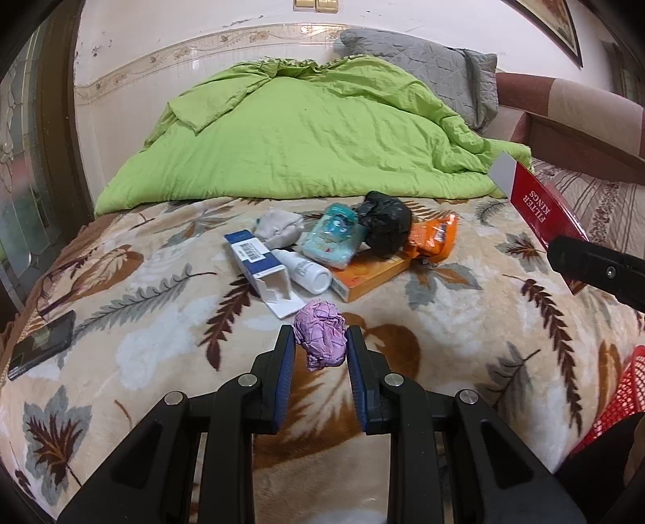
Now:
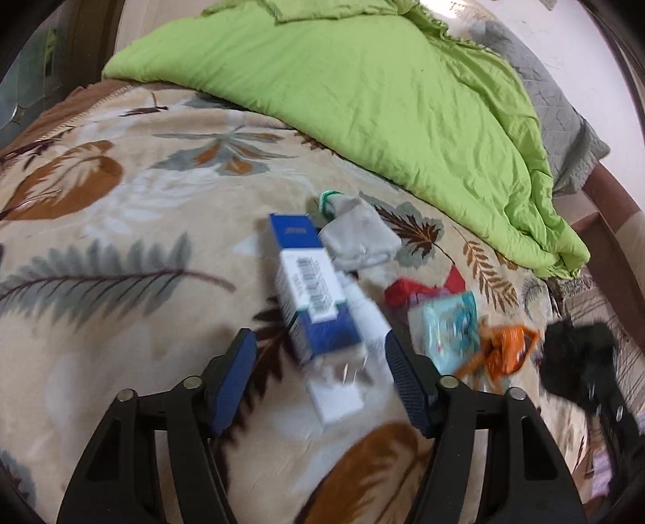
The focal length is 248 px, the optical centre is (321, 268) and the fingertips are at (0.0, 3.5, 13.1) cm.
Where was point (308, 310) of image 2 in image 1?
[247, 260]
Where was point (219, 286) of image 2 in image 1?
[208, 274]
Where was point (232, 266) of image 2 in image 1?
[213, 265]
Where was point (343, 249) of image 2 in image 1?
[266, 233]
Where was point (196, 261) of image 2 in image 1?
[194, 270]
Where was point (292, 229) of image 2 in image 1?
[237, 236]
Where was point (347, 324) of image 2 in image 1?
[271, 260]
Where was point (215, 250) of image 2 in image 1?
[203, 263]
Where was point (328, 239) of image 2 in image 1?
[258, 233]
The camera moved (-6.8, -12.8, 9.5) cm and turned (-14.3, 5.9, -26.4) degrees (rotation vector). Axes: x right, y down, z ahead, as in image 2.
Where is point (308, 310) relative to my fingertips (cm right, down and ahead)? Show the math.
Same point in image 1: (247, 260)
Lens distortion: small
Without the rotation = (247, 260) rotated by (14.3, -5.9, 26.4) degrees = (241, 155)
Disparity in y = 155 - 310 = -155 px
Pixels from centre = 155 - 268 = -113 px
Depth = (focal length × move down - pixels from centre × move ahead) / disparity = (248 × (-12.8) - (-113) × 9.5) / (-155) = (-3174.4 - (-1073.5)) / (-155) = -2100.9 / (-155) = 13.6 cm
Right of the camera = (x - centre x) × depth / focal length = (308 - 321) × 13.6 / 248 = -0.7 cm
Down from the camera = (y - centre y) × depth / focal length = (310 - 268) × 13.6 / 248 = 2.3 cm
Offset = (right, down, depth) - fingertips = (-0.7, 2.3, 13.6) - (0.0, 3.5, 13.1) = (-0.7, -1.2, 0.5) cm
Between the fingers? maybe
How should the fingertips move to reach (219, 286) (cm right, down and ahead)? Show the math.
Same point in image 1: (208, 274)
Lens distortion: small
Without the rotation = (208, 274) rotated by (14.3, -5.9, 26.4) degrees = (194, 148)
Disparity in y = 148 - 286 = -138 px
Pixels from centre = 148 - 268 = -120 px
Depth = (focal length × move down - pixels from centre × move ahead) / disparity = (248 × (-12.8) - (-120) × 9.5) / (-138) = (-3174.4 - (-1140)) / (-138) = -2034.4 / (-138) = 14.7 cm
Right of the camera ≈ -6.4 cm
Down from the camera ≈ 1.2 cm
Offset = (right, down, depth) - fingertips = (-6.4, 1.2, 14.7) - (0.0, 3.5, 13.1) = (-6.4, -2.3, 1.6) cm
Between the fingers? no
